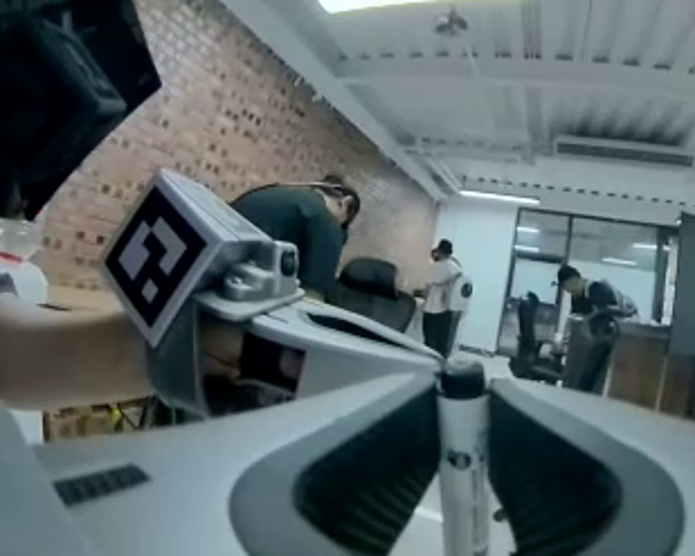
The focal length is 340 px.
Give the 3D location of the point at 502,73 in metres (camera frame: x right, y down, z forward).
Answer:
(1.101, -1.547, 2.066)

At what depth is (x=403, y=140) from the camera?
4039 millimetres

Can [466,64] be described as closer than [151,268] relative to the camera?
No

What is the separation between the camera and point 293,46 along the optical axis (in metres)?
2.34

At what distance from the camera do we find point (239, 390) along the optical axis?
18.8 cm

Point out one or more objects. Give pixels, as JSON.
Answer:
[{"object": "marker", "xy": [466, 534]}]

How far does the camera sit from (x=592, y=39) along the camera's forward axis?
4.872 ft

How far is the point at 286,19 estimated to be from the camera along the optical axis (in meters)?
2.19

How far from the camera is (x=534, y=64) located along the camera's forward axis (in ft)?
6.32

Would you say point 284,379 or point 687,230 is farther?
point 687,230

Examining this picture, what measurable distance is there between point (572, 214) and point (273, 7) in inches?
164.18

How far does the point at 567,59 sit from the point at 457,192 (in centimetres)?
273.3

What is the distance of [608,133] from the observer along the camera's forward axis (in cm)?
253.7

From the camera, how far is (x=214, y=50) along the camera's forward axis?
189.7 centimetres

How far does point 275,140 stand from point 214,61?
74.8cm

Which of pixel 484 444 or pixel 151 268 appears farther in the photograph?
pixel 151 268

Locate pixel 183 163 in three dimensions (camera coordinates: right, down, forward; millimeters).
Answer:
(-1021, -641, 2025)

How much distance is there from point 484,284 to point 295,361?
15.732ft
